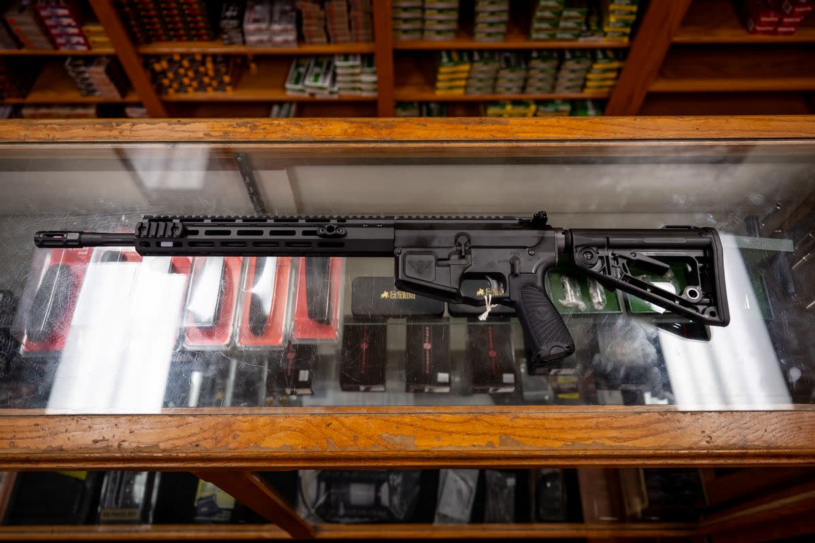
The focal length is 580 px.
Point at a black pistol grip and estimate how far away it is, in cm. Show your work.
Location: (542, 326)
Edge pixels: (525, 283), (555, 360)
Span in the image = sqrt((555 - 525)^2 + (360 - 283)^2) = 83 px
Actual span: about 10.6 cm
Depth = focal length * actual span / span in the image = 580 * 10.6 / 83 = 74.1 cm
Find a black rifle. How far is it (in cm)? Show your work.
Location: (455, 256)
Edge pixels: (39, 236), (724, 280)
Span in the image = sqrt((724 - 39)^2 + (280 - 236)^2) = 686 px
Actual span: about 91.3 cm
Depth = focal length * actual span / span in the image = 580 * 91.3 / 686 = 77.2 cm
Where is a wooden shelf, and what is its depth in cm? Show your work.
Location: (252, 50)
Edge pixels: (138, 49), (373, 49)
Span in the image = 373 - 138 = 235 px
Actual span: about 51.5 cm
Depth = focal length * actual span / span in the image = 580 * 51.5 / 235 = 127.1 cm
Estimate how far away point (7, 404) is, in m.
0.690
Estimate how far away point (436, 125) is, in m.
0.850
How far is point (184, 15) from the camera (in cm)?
123.5
